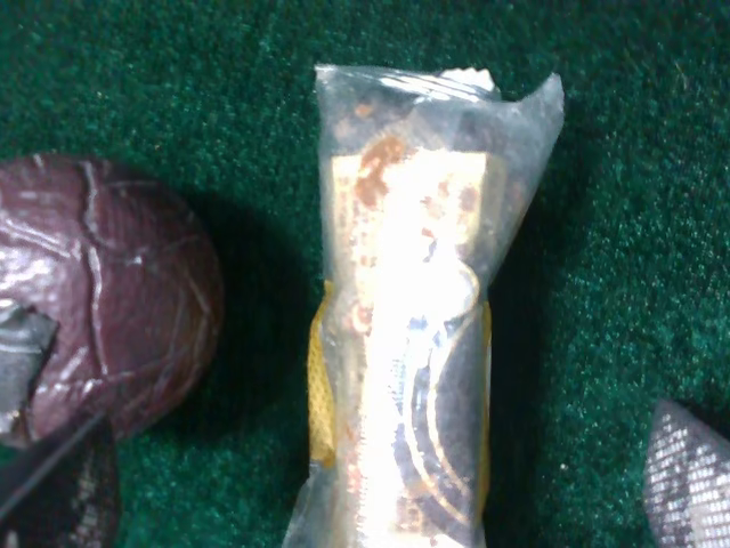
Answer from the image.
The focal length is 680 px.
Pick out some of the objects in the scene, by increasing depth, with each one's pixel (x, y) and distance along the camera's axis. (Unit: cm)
dark maroon ball: [129, 276], 11.6 cm
clear plastic snack package: [428, 182], 11.8 cm

